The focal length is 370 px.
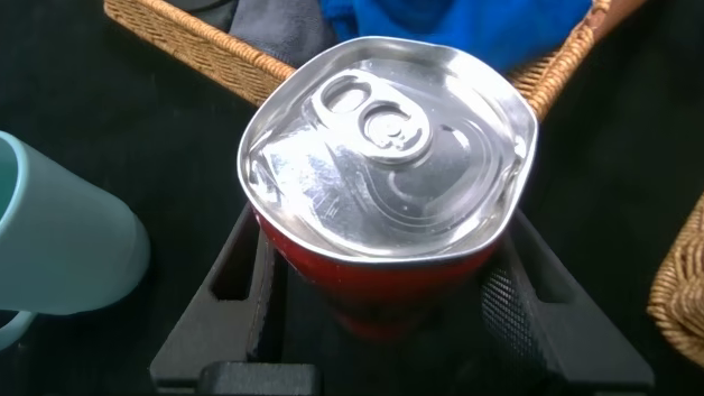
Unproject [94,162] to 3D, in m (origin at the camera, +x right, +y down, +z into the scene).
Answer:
(-0.198, -0.028, 0.278)

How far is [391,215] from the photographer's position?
0.256 feet

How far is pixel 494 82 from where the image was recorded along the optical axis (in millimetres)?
94

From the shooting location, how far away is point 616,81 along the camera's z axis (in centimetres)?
22.7

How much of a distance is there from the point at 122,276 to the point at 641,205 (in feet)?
0.957

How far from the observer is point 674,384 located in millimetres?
161

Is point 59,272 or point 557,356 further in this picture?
point 59,272

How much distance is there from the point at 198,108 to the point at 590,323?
0.917ft

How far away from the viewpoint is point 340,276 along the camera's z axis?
81mm

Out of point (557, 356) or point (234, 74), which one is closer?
point (557, 356)

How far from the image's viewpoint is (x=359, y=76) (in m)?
0.088

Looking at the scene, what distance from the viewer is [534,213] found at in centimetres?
20.3

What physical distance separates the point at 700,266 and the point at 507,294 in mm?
132

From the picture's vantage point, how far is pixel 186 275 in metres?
0.225

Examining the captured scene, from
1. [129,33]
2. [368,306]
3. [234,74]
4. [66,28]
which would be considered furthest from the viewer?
[66,28]

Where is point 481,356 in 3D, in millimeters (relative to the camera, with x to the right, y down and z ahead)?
(64, 78, 178)

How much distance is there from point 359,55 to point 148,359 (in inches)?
8.33

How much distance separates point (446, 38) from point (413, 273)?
16.7 centimetres

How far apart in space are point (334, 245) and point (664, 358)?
0.600 ft

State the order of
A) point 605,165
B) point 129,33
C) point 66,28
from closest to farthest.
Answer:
point 605,165, point 129,33, point 66,28

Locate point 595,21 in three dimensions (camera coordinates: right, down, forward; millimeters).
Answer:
(111, -80, 165)

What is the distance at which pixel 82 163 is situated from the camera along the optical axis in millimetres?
280
